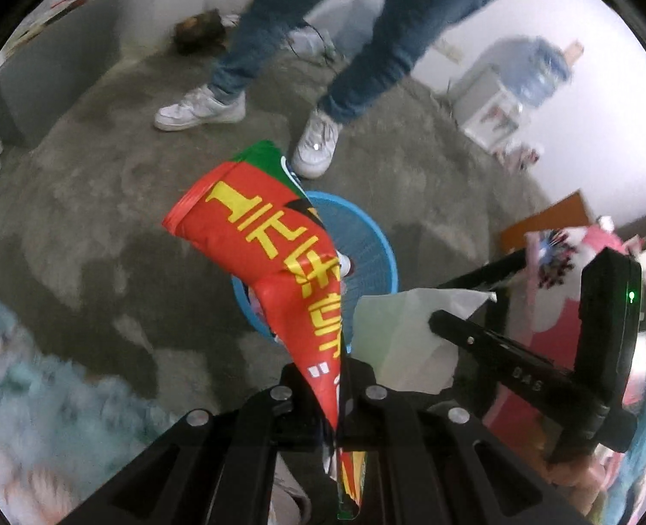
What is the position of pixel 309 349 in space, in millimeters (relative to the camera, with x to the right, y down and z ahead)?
(-4, 25, 72)

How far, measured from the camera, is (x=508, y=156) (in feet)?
3.864

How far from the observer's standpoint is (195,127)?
608mm

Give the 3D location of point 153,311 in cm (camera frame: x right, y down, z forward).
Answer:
(-34.3, 9.3, 44.7)

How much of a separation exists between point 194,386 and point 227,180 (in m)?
0.490

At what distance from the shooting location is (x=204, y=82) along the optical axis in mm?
669

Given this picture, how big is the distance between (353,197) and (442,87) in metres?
1.069

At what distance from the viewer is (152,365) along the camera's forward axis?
41.2 centimetres

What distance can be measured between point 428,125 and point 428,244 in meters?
0.630

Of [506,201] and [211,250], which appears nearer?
[211,250]

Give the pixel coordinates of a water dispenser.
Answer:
(507, 92)

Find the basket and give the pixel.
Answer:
(374, 251)

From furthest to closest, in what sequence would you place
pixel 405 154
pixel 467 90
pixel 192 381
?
pixel 467 90 > pixel 405 154 > pixel 192 381

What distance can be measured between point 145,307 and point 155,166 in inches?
13.76

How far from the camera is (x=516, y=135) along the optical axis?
3.392ft

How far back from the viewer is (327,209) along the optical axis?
16.62 inches

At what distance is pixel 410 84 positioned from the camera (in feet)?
3.614

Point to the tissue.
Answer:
(403, 333)

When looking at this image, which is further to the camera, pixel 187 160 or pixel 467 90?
pixel 467 90

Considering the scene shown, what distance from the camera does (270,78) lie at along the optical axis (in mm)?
763
